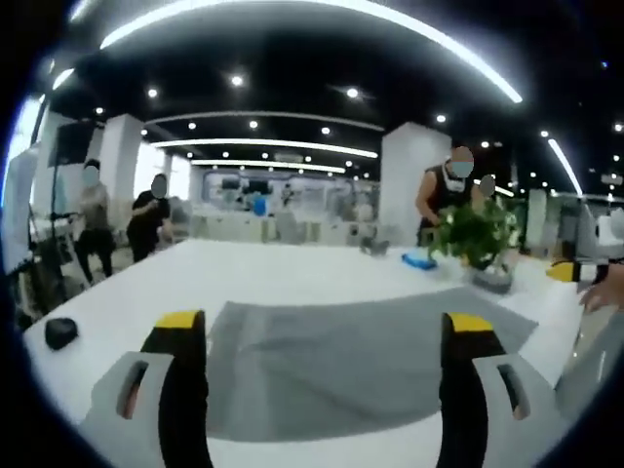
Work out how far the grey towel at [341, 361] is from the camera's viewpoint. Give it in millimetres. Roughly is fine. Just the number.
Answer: 277
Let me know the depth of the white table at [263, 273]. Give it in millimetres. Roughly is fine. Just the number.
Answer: 665
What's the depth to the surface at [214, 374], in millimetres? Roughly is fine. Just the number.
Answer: 207
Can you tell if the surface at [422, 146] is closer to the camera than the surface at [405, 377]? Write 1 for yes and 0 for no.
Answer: 0
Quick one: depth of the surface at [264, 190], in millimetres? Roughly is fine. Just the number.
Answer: 5244
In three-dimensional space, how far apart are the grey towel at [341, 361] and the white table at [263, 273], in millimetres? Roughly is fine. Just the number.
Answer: 452
